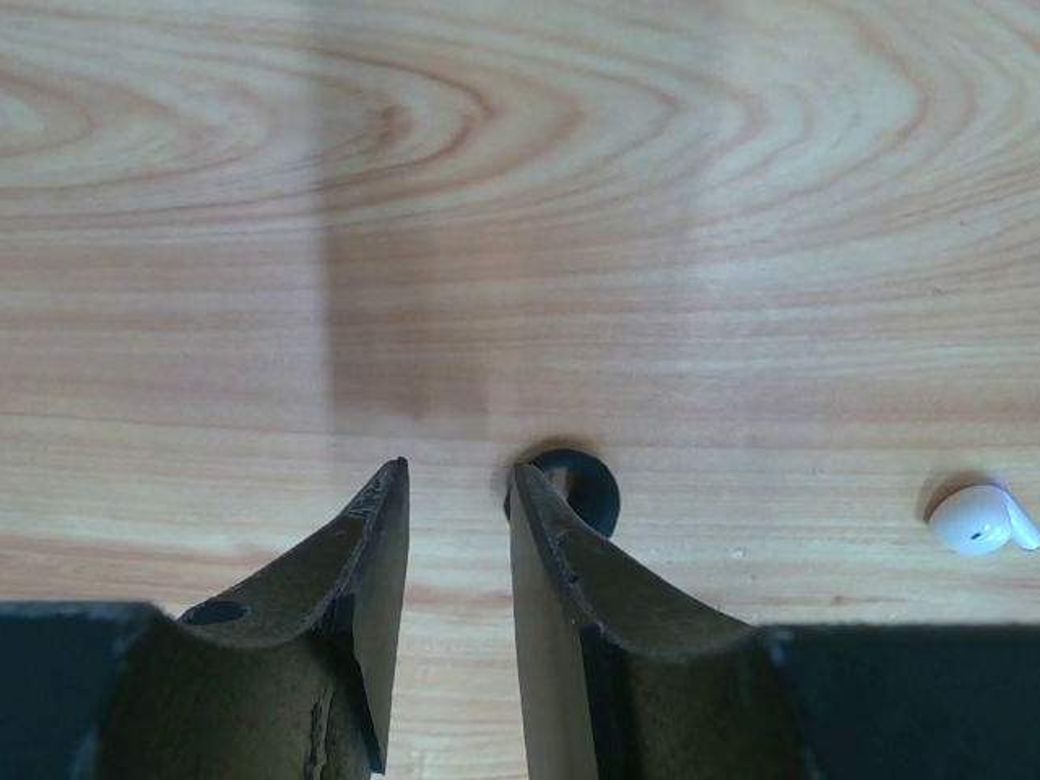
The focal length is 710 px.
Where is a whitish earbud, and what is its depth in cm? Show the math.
Location: (977, 520)
Opposite edges: (930, 524), (1025, 515)
Span in pixels = √((1025 - 930)² + (524 - 515)²) = 95 px
Real span ≈ 2.4 cm
Depth = focal length · real span / span in pixels = 710 · 2.4 / 95 = 17.9 cm
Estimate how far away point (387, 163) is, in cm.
14.0
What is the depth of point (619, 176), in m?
0.142
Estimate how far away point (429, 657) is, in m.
0.201
